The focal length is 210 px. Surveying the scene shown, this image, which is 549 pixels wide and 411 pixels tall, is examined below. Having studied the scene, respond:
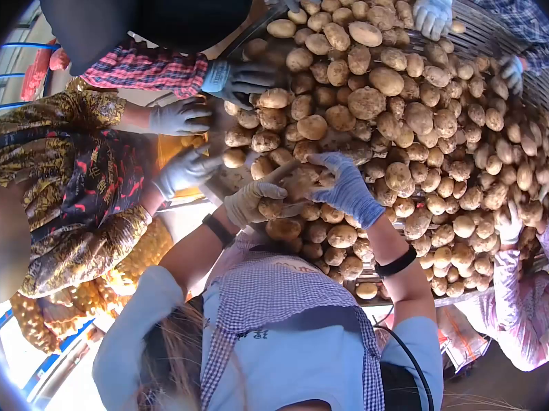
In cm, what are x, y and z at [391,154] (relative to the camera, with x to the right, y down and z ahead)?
(26.3, -11.5, 41.5)

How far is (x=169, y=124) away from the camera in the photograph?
44.8 cm

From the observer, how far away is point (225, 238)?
1.259 feet

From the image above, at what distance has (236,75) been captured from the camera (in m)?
0.373

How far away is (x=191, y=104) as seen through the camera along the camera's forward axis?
1.520ft

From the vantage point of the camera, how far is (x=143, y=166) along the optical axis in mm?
675

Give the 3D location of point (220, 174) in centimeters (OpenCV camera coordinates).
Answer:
(-15.0, -8.6, 57.2)

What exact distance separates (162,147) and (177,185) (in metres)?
0.211

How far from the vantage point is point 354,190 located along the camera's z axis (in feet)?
1.075

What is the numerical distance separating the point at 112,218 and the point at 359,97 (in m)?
0.629

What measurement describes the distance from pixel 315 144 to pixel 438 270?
489 mm

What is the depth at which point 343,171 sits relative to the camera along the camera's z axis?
334 mm

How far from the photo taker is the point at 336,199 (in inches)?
13.38

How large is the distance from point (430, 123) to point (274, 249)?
46.5cm

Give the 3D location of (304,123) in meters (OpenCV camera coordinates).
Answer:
(0.060, -0.167, 0.404)

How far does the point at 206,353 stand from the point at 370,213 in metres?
0.299

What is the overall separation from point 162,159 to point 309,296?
1.973 ft

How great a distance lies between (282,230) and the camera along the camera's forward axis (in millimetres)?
463
